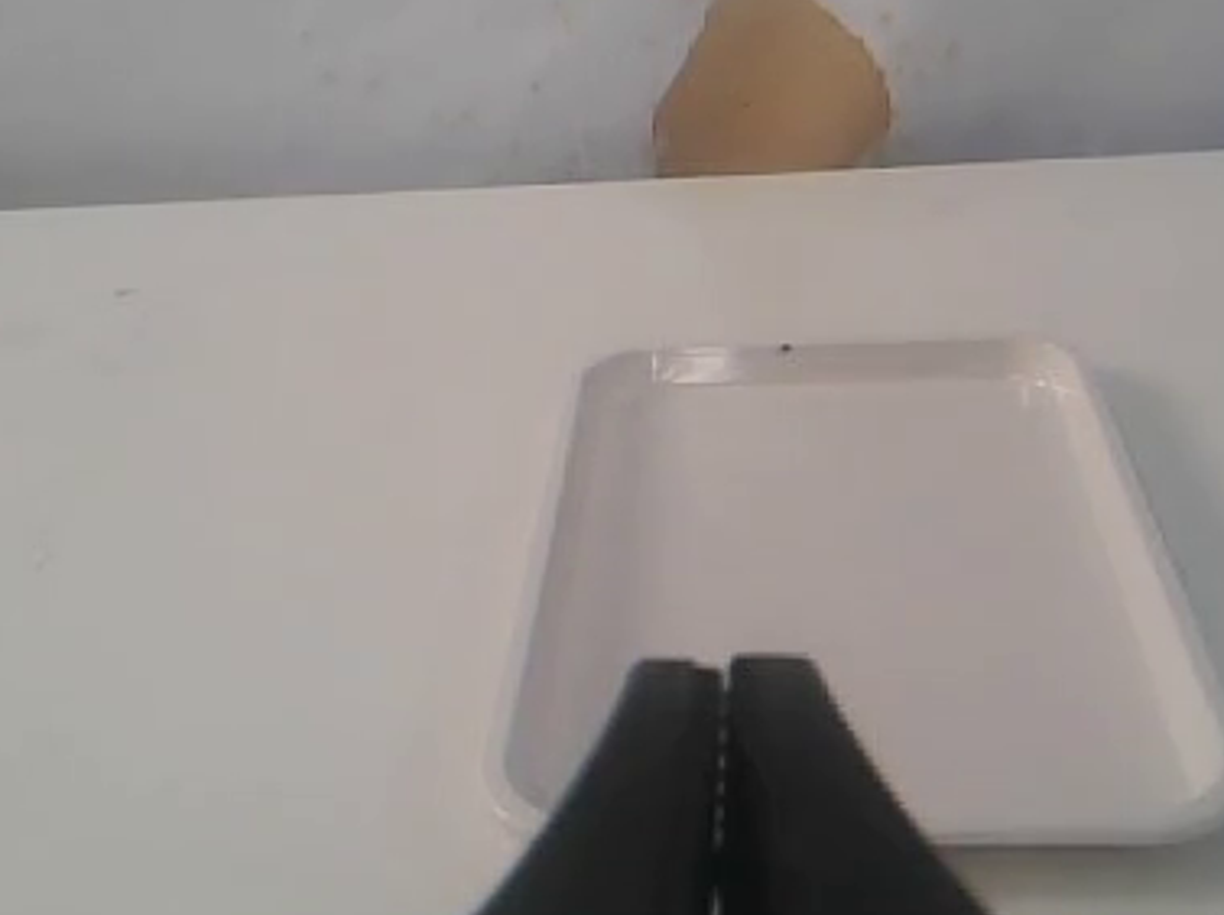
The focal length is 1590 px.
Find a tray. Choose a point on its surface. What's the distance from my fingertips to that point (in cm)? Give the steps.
Where the fingertips would meet: at (714, 746), depth ≈ 12.0 cm
Tray: at (904, 514), depth ≈ 47.9 cm
Ahead = object depth - fingertip depth = 47.9 - 12.0 = 35.9 cm
Right of the fingertips ≈ 6.2 cm
Down from the fingertips ≈ 2.6 cm
Total distance = √(ahead² + right² + down²) = √(35.9² + 6.2² + 2.6²) = 36.5 cm
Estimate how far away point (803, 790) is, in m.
0.093
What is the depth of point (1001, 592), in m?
0.443
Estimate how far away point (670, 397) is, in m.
0.547
